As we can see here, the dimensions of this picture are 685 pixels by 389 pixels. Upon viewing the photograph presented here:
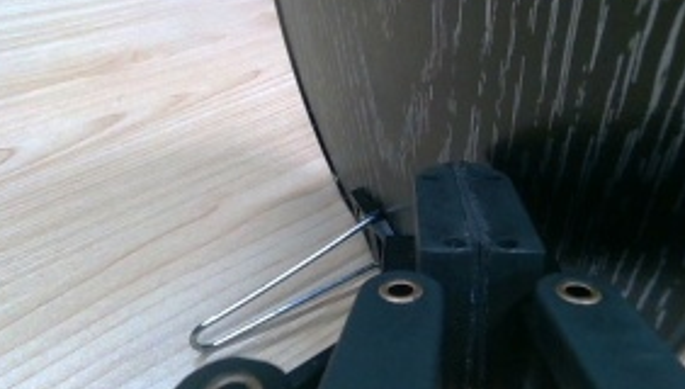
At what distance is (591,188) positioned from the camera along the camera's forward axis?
3.11 inches

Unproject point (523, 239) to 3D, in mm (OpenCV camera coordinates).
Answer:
(28, 7, 78)

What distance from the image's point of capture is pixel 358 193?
206 mm

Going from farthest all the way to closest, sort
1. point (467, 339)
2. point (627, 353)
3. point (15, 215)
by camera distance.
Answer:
point (15, 215) > point (467, 339) > point (627, 353)

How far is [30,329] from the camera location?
0.18 m

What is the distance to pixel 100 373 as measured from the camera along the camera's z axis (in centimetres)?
17.3

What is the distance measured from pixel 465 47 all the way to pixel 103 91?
0.26 m

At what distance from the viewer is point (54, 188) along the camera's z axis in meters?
0.24

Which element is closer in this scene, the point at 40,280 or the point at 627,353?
the point at 627,353

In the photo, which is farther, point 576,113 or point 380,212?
point 380,212

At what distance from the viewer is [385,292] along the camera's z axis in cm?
7.2

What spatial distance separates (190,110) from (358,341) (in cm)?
25.2

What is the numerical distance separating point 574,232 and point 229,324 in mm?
133

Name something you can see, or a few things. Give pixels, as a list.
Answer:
- thin bent-wire stand (265,288)

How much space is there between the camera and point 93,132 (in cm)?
27.5

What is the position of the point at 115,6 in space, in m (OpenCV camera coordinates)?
(-0.163, -0.137, 0.399)

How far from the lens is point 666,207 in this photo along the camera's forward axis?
0.07m
